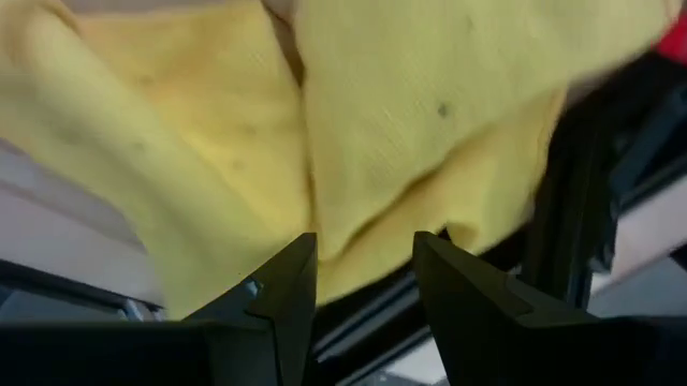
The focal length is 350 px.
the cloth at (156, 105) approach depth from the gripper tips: 2.5cm
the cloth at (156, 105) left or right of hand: left
